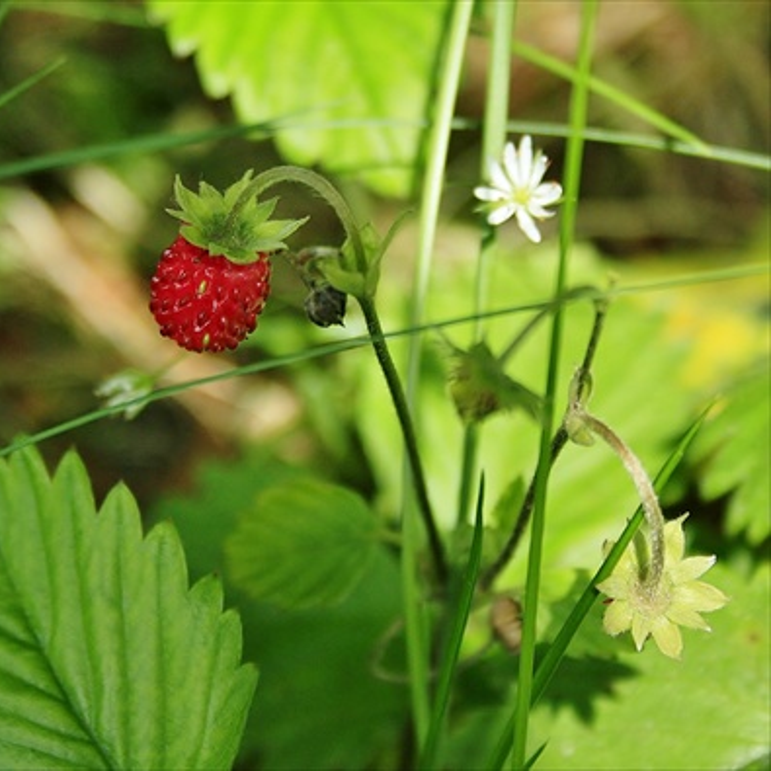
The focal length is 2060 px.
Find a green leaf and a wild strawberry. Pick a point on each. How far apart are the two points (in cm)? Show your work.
Green leaf: at (303, 545), depth: about 23.6 cm
Wild strawberry: at (215, 268), depth: about 19.9 cm
Offset across the image: about 3.1 cm
Depth offset = 23.6 - 19.9 = 3.7 cm
Straight-line distance = sqrt(offset across the image^2 + depth offset^2) = sqrt(3.1^2 + 3.7^2) = 4.8 cm
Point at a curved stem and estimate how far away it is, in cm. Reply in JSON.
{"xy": [373, 330], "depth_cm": 19.9}
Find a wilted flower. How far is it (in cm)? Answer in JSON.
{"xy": [660, 594], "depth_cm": 19.4}
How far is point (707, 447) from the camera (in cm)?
26.0
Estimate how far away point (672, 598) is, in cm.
19.5
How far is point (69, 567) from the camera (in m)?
0.21
